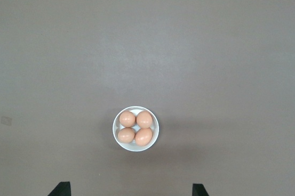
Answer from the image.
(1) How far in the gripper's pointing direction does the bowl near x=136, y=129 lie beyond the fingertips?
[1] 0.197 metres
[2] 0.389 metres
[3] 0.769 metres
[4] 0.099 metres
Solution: [2]
